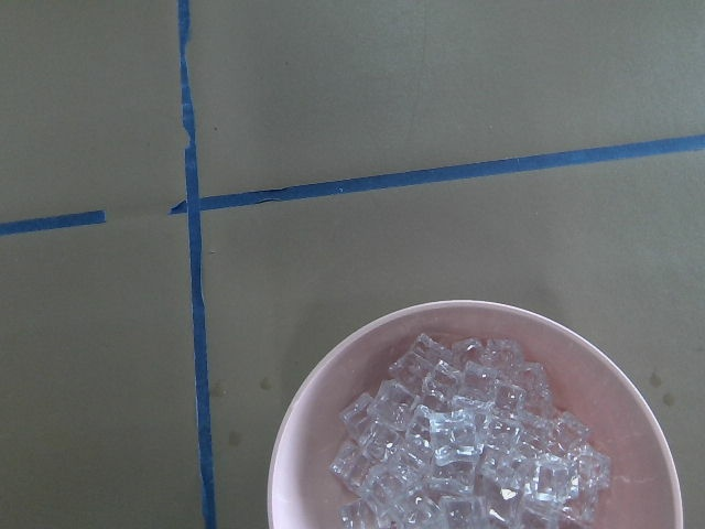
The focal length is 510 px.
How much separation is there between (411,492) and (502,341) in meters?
0.105

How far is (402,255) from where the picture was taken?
36.8 centimetres

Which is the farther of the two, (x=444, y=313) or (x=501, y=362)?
(x=501, y=362)

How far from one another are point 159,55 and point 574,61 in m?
0.318

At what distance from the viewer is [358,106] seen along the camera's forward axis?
0.383m

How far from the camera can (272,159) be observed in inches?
15.20

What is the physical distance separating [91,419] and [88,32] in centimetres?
30.9

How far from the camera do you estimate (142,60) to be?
0.407 meters

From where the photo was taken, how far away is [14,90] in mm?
418

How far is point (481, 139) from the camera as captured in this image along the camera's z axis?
0.369 m

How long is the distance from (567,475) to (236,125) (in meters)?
0.328

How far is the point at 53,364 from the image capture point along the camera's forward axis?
39.0 centimetres

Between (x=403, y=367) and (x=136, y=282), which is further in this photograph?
(x=136, y=282)

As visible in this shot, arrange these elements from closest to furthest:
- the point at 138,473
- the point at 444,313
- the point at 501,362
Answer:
the point at 444,313 < the point at 501,362 < the point at 138,473

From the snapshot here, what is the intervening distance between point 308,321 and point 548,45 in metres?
0.266

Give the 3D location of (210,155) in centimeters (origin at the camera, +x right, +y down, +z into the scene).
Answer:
(-11.0, -8.2, 39.2)

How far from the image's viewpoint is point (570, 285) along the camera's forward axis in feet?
1.156

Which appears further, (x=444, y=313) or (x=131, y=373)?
(x=131, y=373)

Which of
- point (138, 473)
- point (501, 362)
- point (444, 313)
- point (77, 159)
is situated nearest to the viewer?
point (444, 313)

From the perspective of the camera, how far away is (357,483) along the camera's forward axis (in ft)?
1.039

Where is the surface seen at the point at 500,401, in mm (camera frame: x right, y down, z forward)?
(88, 83, 306)

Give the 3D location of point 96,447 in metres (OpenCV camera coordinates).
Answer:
(-0.192, 0.138, 0.379)

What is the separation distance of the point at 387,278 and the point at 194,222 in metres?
0.153
